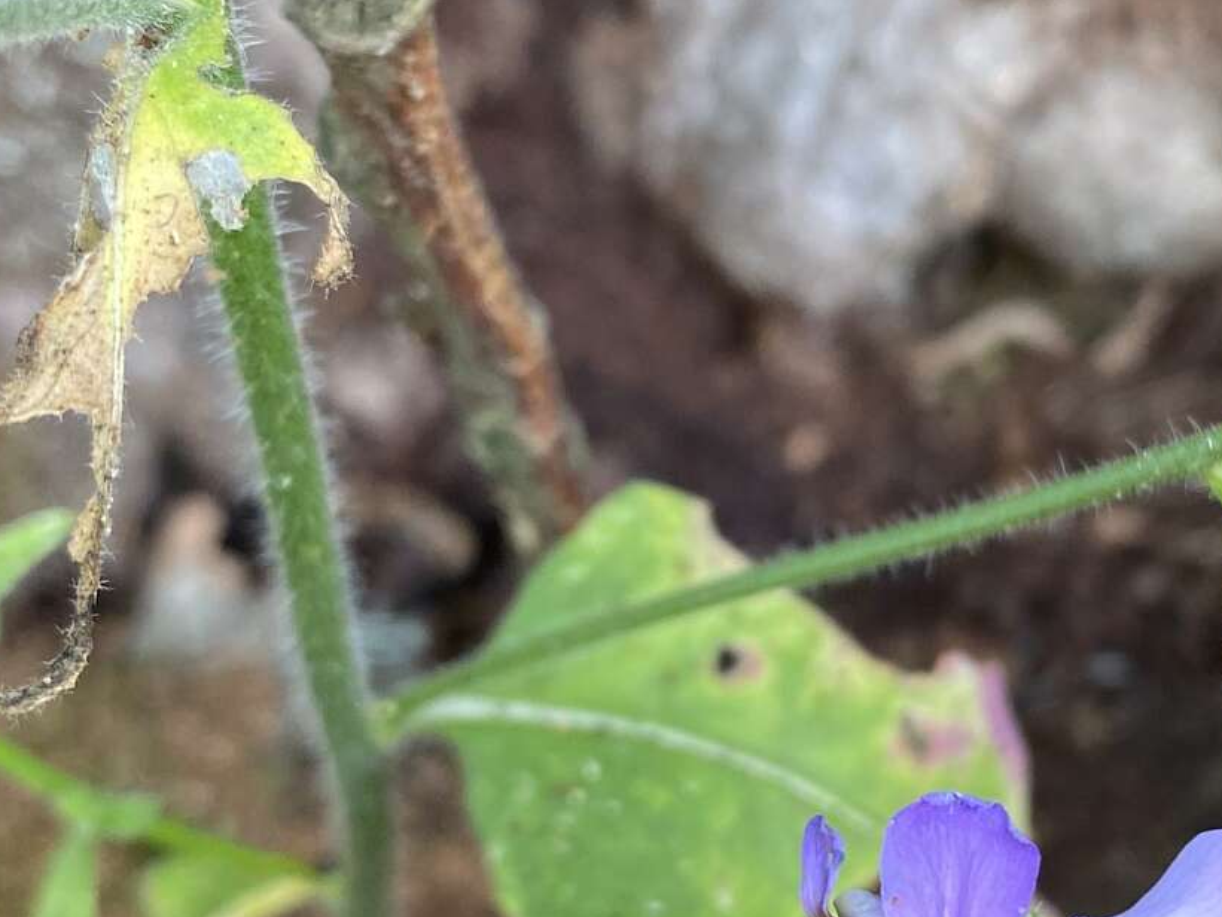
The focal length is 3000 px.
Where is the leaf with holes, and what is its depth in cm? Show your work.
Position in the image: (689, 753)
Endpoints: (410, 724), (1012, 742)
Size in pixels = √((1012 - 410)² + (742 - 724)²) = 602 px
Physical size ≈ 3.5 cm
Depth = focal length × physical size / size in pixels = 3000 × 3.5 / 602 = 17.4 cm
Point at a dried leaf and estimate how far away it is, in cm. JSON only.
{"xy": [133, 259], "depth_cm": 13.0}
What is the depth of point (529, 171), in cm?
23.8
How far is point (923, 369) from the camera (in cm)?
24.0
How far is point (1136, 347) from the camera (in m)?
0.240
